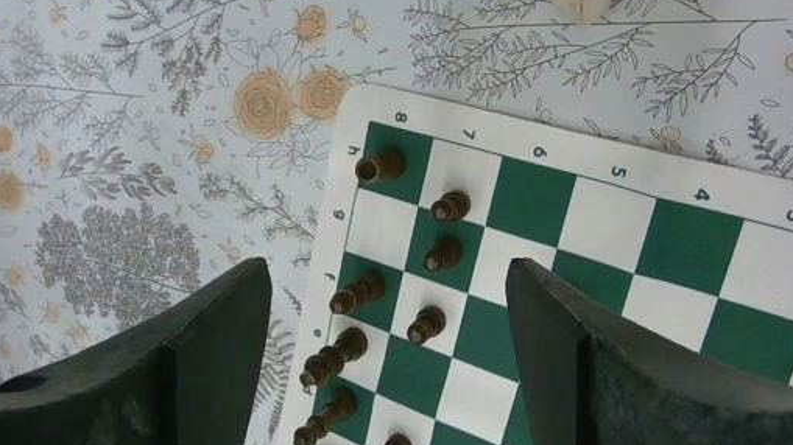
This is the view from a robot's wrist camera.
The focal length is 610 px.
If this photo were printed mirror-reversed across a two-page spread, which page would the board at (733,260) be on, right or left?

left

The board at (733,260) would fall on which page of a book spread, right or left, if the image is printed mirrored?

left

